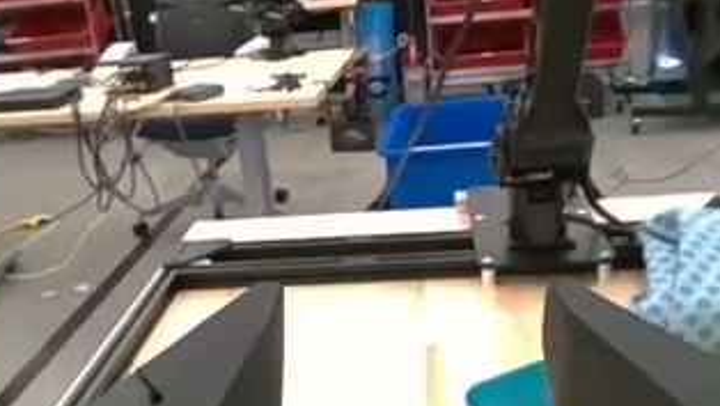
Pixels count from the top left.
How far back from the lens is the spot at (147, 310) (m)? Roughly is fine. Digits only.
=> 0.69
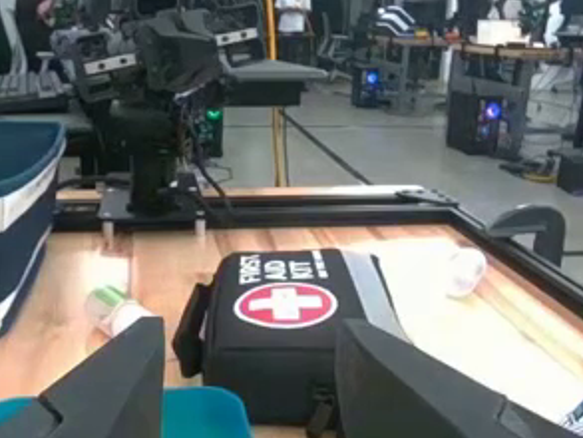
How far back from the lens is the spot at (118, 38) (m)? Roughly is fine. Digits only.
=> 0.57
